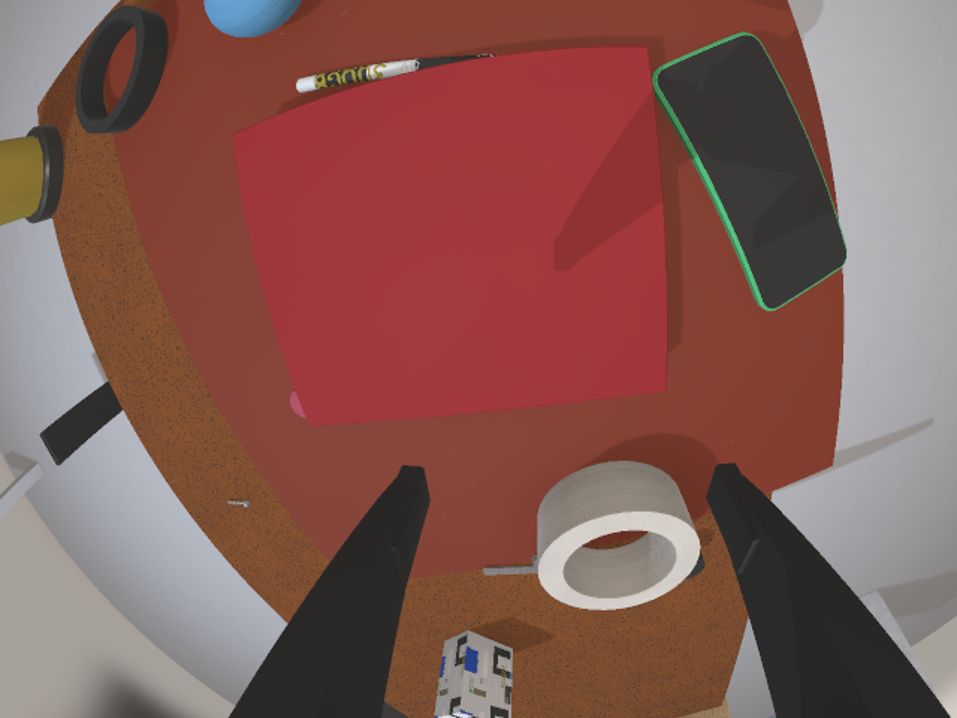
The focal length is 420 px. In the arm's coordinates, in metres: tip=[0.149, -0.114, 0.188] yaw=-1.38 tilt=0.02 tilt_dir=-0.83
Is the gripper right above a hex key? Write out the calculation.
Hex key: at (515, 569)
Spot straight below the gripper: (556, 354)
Offset right in the picture ≈ -0.027 m
Offset up in the picture ≈ -0.202 m
Picture right, in the arm's axes = (cos(yaw), sin(yaw)) = (cos(-1.38), sin(-1.38)) = (0.190, -0.982)
Picture up, in the arm's axes = (-sin(yaw), cos(yaw)) = (0.982, 0.190)
Move = offset right * picture right + offset up * picture up = -0.027 * (0.190, -0.982) + (-0.202) * (0.982, 0.190) = (-0.203, -0.012) m
Goal = tip + move = (0.149, -0.114) + (-0.203, -0.012) = (-0.054, -0.126) m
Distance to move = sqrt((-0.203)^2 + (-0.012)^2) = 0.203 m
Lined up (within 0.02 m)? 0.203 >= 0.02, so no
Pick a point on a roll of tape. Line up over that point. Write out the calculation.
Roll of tape: at (607, 510)
Spot straight below the gripper: (556, 354)
Offset right in the picture ≈ 0.032 m
Offset up in the picture ≈ -0.093 m
Picture right, in the arm's axes = (cos(yaw), sin(yaw)) = (cos(-1.38), sin(-1.38)) = (0.190, -0.982)
Picture up, in the arm's axes = (-sin(yaw), cos(yaw)) = (0.982, 0.190)
Move = offset right * picture right + offset up * picture up = 0.032 * (0.190, -0.982) + (-0.093) * (0.982, 0.190) = (-0.085, -0.049) m
Goal = tip + move = (0.149, -0.114) + (-0.085, -0.049) = (0.064, -0.163) m
Distance to move = sqrt((-0.085)^2 + (-0.049)^2) = 0.098 m
Lined up before moving (within 0.02 m)? 0.098 >= 0.02, so no
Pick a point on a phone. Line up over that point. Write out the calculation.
Phone: at (754, 165)
Spot straight below the gripper: (556, 354)
Offset right in the picture ≈ 0.105 m
Offset up in the picture ≈ 0.099 m
Picture right, in the arm's axes = (cos(yaw), sin(yaw)) = (cos(-1.38), sin(-1.38)) = (0.190, -0.982)
Picture up, in the arm's axes = (-sin(yaw), cos(yaw)) = (0.982, 0.190)
Move = offset right * picture right + offset up * picture up = 0.105 * (0.190, -0.982) + 0.099 * (0.982, 0.190) = (0.117, -0.084) m
Goal = tip + move = (0.149, -0.114) + (0.117, -0.084) = (0.266, -0.198) m
Distance to move = sqrt(0.117^2 + (-0.084)^2) = 0.144 m
Lined up before moving (within 0.02 m)? 0.144 >= 0.02, so no
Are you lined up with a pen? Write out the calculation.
Pen: at (374, 72)
Spot straight below the gripper: (556, 354)
Offset right in the picture ≈ -0.091 m
Offset up in the picture ≈ 0.143 m
Picture right, in the arm's axes = (cos(yaw), sin(yaw)) = (cos(-1.38), sin(-1.38)) = (0.190, -0.982)
Picture up, in the arm's axes = (-sin(yaw), cos(yaw)) = (0.982, 0.190)
Move = offset right * picture right + offset up * picture up = -0.091 * (0.190, -0.982) + 0.143 * (0.982, 0.190) = (0.123, 0.117) m
Goal = tip + move = (0.149, -0.114) + (0.123, 0.117) = (0.272, 0.003) m
Distance to move = sqrt(0.123^2 + 0.117^2) = 0.170 m
Lined up (within 0.02 m)? 0.170 >= 0.02, so no
